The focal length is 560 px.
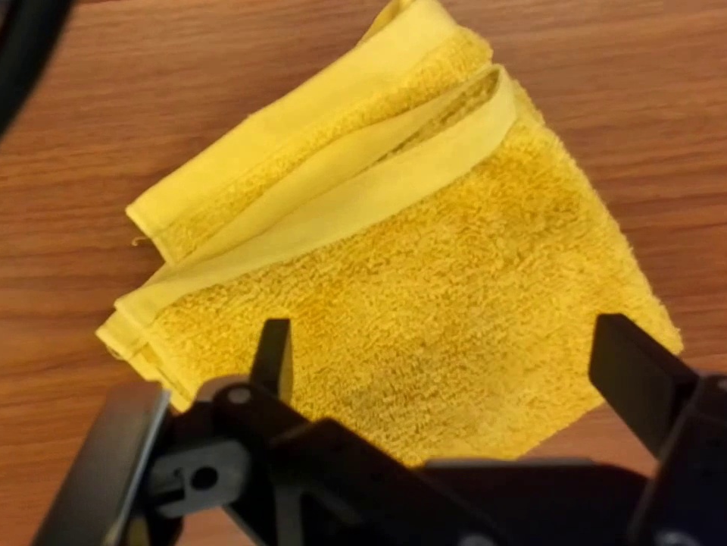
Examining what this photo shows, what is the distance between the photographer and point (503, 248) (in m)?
0.217

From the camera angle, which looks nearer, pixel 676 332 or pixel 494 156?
pixel 494 156

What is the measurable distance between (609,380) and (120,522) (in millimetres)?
126

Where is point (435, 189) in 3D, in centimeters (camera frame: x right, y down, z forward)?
(2.6, -3.0, 20.0)

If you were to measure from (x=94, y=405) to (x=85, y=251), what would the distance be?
0.074 metres

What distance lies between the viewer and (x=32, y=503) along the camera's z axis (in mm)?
270

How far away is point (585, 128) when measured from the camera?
0.227 m

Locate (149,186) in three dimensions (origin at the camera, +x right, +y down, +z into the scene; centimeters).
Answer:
(-8.8, -3.5, 22.7)

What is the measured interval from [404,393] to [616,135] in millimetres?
137

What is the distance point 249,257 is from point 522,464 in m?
0.141

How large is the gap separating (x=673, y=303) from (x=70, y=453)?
0.945ft

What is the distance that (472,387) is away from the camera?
0.233 metres

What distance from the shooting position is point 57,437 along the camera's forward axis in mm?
260

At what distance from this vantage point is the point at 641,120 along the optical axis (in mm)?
227

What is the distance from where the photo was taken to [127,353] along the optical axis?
0.233 metres

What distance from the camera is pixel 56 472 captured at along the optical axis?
0.872 feet

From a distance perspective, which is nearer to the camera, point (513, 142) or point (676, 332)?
point (513, 142)

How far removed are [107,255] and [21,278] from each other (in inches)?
1.55

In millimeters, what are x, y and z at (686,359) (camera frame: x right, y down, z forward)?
(149, 40, 261)

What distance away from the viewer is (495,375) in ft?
0.762
